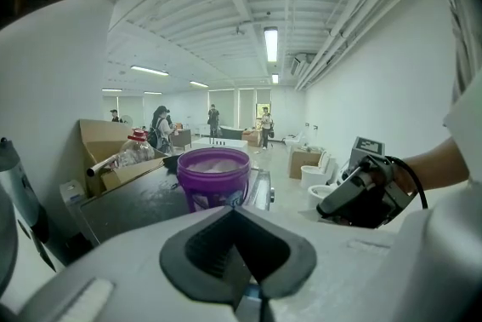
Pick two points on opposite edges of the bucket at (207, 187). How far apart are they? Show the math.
Physical span ≈ 14.0 cm
Opposite edges: (179, 182), (249, 172)
Span in pixels = sqrt((249 - 179)^2 + (182 - 172)^2) = 71 px
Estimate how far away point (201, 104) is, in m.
4.51
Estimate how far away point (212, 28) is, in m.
1.75
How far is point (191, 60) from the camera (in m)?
2.99
